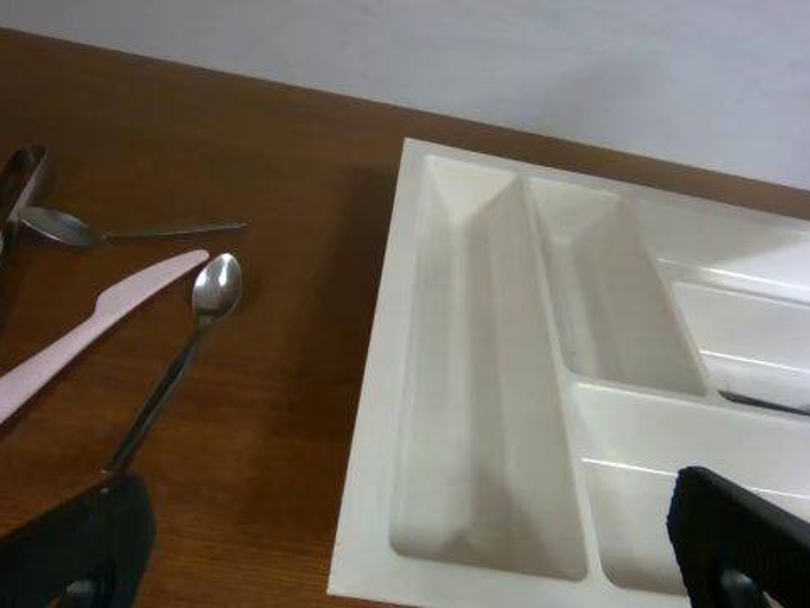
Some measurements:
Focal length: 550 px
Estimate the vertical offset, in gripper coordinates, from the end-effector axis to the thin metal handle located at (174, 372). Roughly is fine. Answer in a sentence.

The up/down move of the end effector in its own frame that lines it up with the thin metal handle located at (174, 372) is 8 cm down.

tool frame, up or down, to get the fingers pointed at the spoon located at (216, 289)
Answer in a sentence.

In the gripper's frame, the vertical direction toward the spoon located at (216, 289) is down.

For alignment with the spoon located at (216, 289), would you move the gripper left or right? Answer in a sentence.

In the photo, the spoon located at (216, 289) is found to the left of the gripper.

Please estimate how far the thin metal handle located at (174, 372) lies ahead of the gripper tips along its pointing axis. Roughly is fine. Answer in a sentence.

Counting only the direction the gripper points, the thin metal handle located at (174, 372) is ahead of the jaw tips by 16 cm.

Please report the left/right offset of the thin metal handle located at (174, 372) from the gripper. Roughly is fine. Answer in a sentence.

With respect to the gripper tips, the lateral displacement of the thin metal handle located at (174, 372) is 12 cm to the left.

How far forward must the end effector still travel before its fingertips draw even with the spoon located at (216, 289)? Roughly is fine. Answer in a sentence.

Measured along the approach axis, the fingertips are short of the spoon located at (216, 289) by 21 cm.

